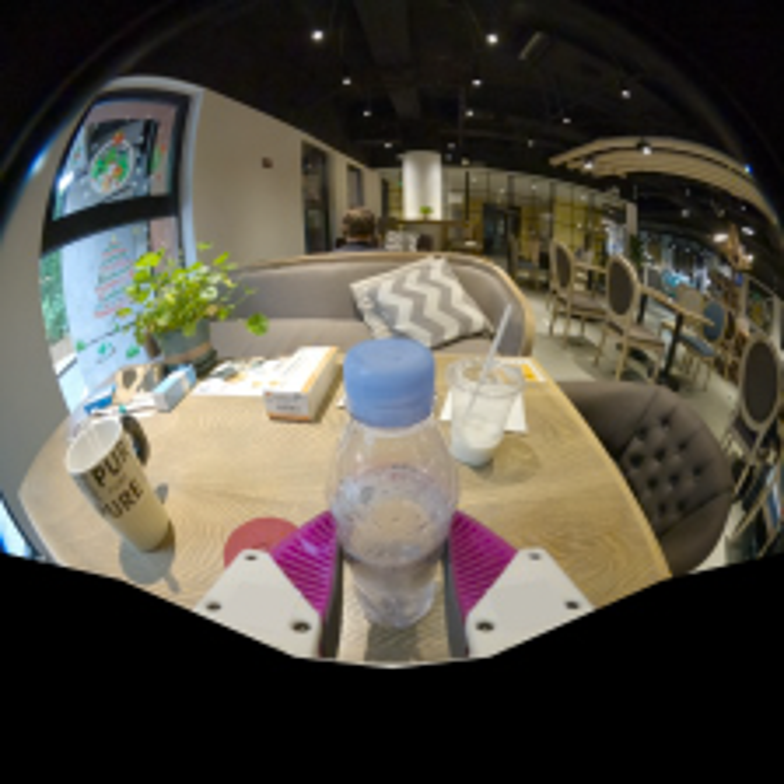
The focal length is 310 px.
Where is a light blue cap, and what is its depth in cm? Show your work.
Pixel: (390, 379)
Opposite edges: (344, 381), (432, 381)
Apparent span = 432 - 344 = 88 px
True span ~ 2.7 cm
Distance from the camera = focal length * true span / apparent span = 310 * 2.7 / 88 = 9.5 cm
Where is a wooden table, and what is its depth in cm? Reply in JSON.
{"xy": [246, 463], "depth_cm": 35.6}
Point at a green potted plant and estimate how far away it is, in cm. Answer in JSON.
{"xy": [176, 309], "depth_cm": 48.3}
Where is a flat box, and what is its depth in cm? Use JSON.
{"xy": [288, 379], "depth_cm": 44.0}
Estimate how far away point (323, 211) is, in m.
3.899
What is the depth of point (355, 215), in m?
1.535
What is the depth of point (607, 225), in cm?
471.5
